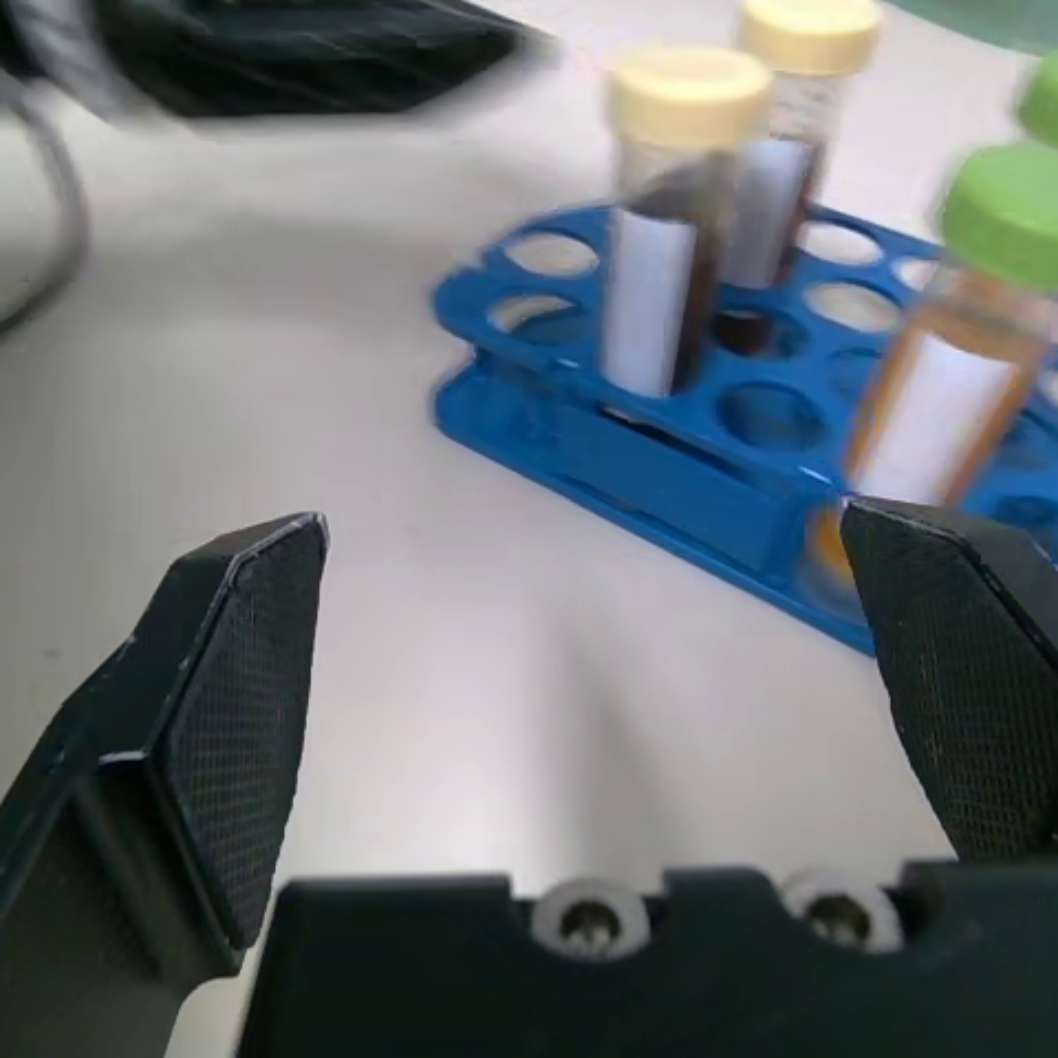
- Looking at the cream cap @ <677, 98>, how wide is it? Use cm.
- ~3.2 cm
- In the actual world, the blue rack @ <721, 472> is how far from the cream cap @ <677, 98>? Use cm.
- ~8.8 cm
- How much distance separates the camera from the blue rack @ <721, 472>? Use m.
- ~0.220 m
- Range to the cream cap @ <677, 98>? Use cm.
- ~17.4 cm
